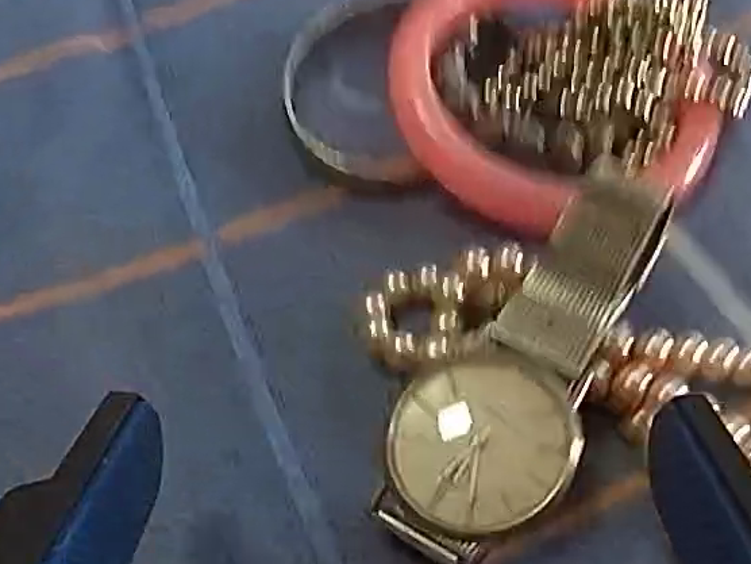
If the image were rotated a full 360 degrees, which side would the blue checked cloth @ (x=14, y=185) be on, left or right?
left
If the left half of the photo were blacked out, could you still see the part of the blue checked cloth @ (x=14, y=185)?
no
